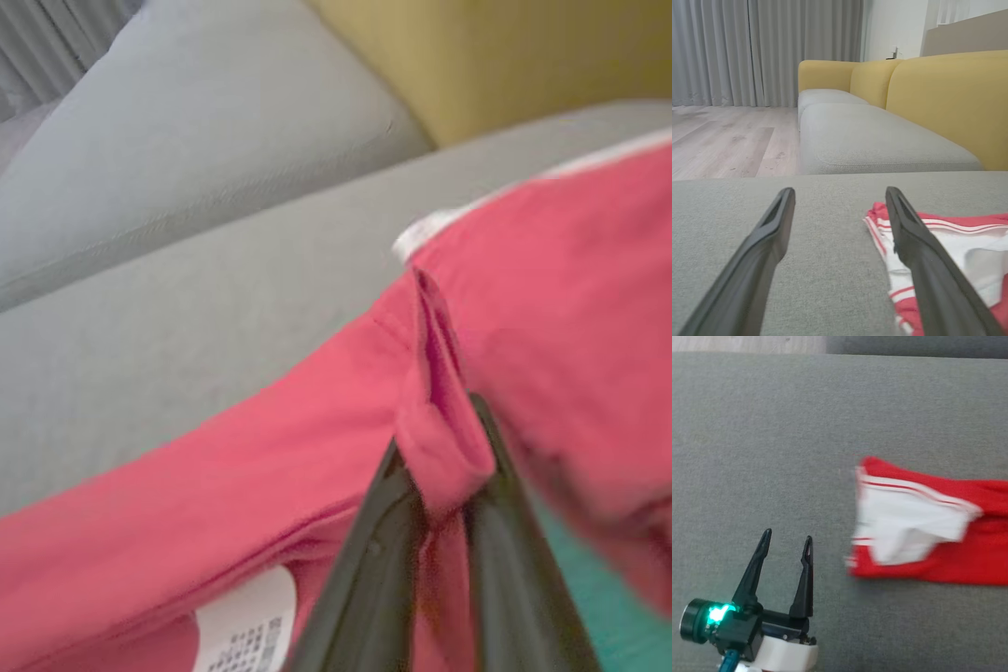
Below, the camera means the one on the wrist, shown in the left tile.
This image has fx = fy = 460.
* **depth to the spot at <646, 196> (millimetres):** 155
* **the spot at <264, 145>/the spot at <32, 110> closer to camera:** spot at <264, 145>
* **camera depth of the spot at <669, 363> (millimetres):** 113
* **the spot at <522, 306> distance from the spot at <646, 196> (millimetres):** 67
